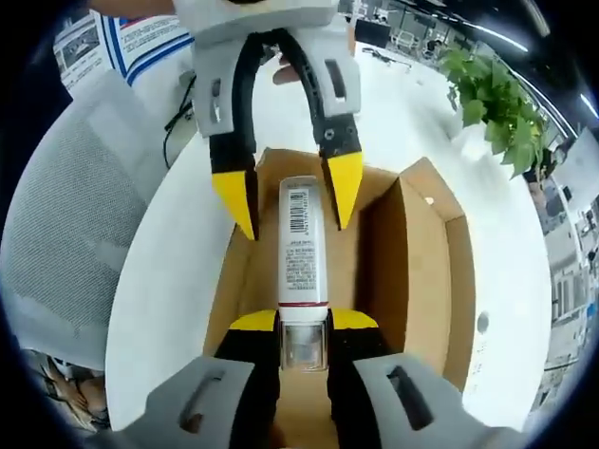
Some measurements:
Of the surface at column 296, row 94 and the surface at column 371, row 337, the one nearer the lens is the surface at column 371, row 337.
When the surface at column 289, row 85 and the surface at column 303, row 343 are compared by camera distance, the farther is the surface at column 289, row 85.
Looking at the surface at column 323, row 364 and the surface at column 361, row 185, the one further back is the surface at column 361, row 185.
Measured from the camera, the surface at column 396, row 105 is 457mm away.
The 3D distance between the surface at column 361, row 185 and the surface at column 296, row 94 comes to 356mm.
